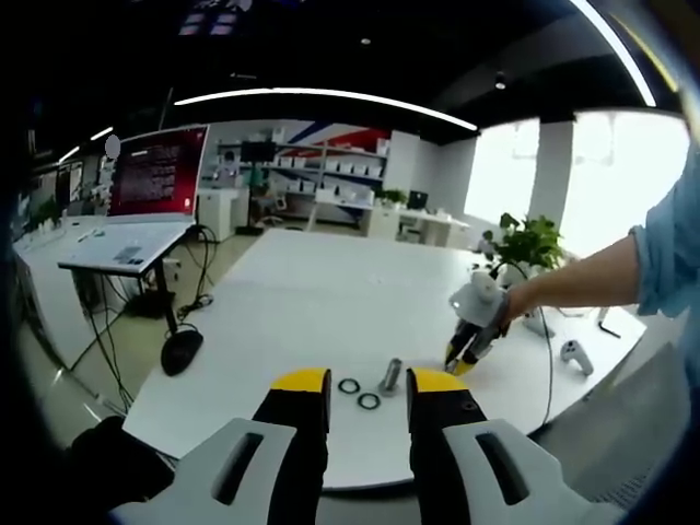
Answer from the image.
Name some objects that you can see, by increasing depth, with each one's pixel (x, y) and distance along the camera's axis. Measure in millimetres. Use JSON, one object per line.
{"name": "metal cylinder", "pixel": [387, 386], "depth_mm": 319}
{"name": "white game controller", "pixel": [534, 321], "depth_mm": 547}
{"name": "green potted plant", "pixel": [524, 246], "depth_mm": 842}
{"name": "computer monitor", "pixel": [259, 151], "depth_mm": 3327}
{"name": "green potted plant", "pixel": [389, 198], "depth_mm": 3570}
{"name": "computer monitor", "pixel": [417, 200], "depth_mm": 3906}
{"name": "office chair", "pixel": [276, 195], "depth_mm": 4657}

